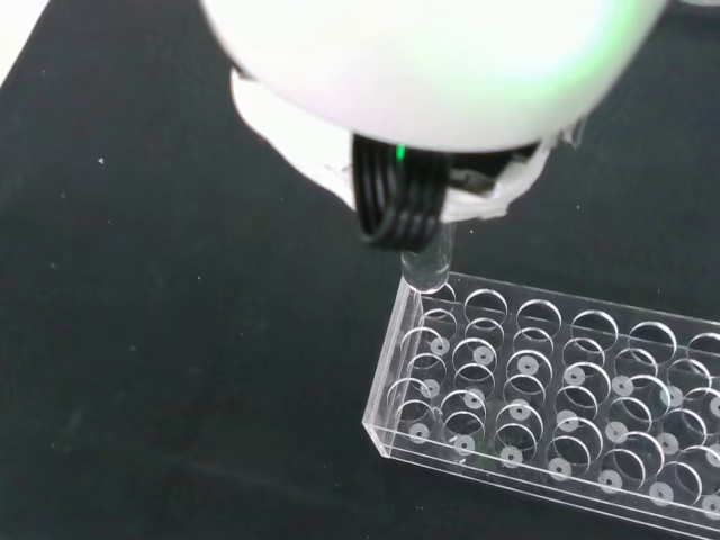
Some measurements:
How much is the distance from the spot at pixel (333, 255) to the spot at pixel (104, 374) (cm)? 14.8 cm.
what is distance of the spot at pixel (186, 270) to the camera
Answer in cm. 41.9 cm.
Along the viewing direction, how far away is the spot at pixel (549, 182) (cm)? 41.9 cm.
